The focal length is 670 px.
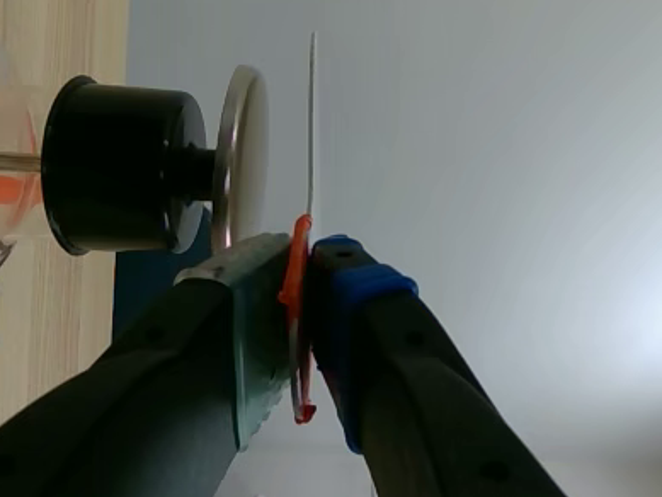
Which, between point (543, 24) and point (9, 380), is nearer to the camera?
point (9, 380)

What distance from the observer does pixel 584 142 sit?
1.274 meters

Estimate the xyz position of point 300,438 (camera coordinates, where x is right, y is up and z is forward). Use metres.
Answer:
(-0.120, -0.757, 2.672)

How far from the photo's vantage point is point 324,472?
272.7 cm

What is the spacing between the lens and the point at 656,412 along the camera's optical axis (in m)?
2.319

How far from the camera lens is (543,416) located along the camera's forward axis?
238.6cm

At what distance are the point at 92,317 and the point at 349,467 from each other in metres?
2.412

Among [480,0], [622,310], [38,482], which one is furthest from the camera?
[622,310]

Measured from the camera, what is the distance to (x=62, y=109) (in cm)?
13.9

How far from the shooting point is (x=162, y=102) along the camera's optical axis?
0.142 meters

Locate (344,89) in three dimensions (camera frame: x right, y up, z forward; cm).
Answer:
(2.5, 28.4, 118.8)

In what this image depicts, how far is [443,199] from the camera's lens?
4.673ft

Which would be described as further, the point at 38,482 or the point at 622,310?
the point at 622,310

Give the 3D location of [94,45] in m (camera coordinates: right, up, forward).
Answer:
(-0.160, 0.138, 0.459)

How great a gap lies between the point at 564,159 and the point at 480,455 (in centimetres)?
134.2

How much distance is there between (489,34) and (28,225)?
104.9cm

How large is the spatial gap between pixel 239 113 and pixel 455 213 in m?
1.353

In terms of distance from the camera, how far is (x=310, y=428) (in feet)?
8.475

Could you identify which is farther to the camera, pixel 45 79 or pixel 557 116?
pixel 557 116

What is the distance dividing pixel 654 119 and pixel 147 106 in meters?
1.280

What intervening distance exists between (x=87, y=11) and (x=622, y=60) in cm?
95.8

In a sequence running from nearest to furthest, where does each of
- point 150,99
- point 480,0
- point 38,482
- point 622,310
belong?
point 38,482 → point 150,99 → point 480,0 → point 622,310

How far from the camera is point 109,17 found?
0.485 metres
